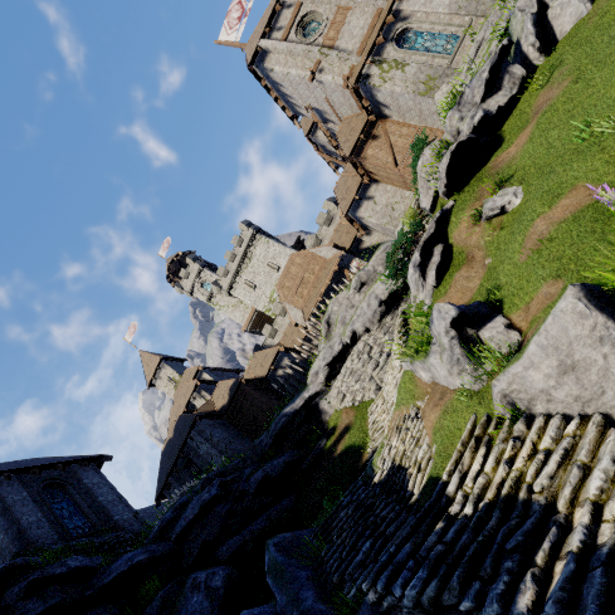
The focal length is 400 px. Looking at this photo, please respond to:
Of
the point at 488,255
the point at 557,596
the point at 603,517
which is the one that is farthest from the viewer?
the point at 488,255

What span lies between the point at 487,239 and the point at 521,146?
307 centimetres

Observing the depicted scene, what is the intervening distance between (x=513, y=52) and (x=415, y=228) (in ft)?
23.4

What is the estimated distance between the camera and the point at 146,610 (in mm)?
13310

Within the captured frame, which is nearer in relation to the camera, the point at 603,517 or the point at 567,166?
the point at 603,517

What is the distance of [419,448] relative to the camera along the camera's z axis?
9.62 m

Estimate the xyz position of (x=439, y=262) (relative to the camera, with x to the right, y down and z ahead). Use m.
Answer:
(4.08, -1.33, 12.78)

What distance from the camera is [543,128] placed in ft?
38.0

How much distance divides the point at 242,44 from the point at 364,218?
18543 mm

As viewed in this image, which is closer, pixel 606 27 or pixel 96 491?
pixel 606 27

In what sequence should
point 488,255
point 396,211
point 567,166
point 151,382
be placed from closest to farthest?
point 567,166 < point 488,255 < point 396,211 < point 151,382

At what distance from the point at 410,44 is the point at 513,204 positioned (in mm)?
18561

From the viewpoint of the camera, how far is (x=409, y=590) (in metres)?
5.44

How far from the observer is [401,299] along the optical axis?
2018 cm

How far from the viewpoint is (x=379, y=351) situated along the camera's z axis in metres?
19.6

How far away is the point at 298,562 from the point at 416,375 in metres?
6.42

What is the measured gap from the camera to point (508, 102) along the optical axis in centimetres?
1400

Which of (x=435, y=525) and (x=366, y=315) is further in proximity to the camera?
(x=366, y=315)

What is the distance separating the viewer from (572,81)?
37.6 feet

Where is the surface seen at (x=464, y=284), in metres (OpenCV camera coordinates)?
(4.45, -0.58, 11.66)

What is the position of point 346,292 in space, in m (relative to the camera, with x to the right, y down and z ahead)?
(2.10, -0.71, 22.09)

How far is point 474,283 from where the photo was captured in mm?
11300

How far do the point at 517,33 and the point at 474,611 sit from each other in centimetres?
1650
